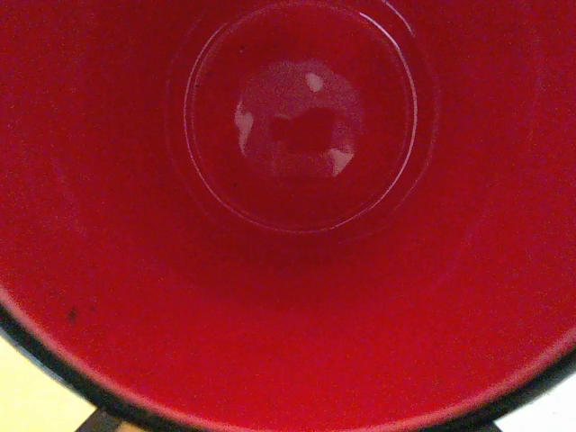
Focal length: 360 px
> I'd like the distance from the camera to the spot at pixel (338, 81). Give it in metres. Round it. Number only.
0.12
> distance the spot at pixel (205, 148) and the spot at pixel (338, 81)
Give it in metres. Round it. Number only.
0.05
> Depth to the spot at pixel (227, 160), please. Give it in metres. Round it. Number only.
0.12
> Report the depth difference of the spot at pixel (241, 154) with respect to the spot at pixel (226, 394). Give it in metres. Round it. Number only.
0.06
> Please tell me the depth of the spot at pixel (366, 119) as seen from the camera. Give it in metres. Round it. Number only.
0.12
> i need the depth for the spot at pixel (255, 213)
Give it in metres. Round it. Number only.
0.12
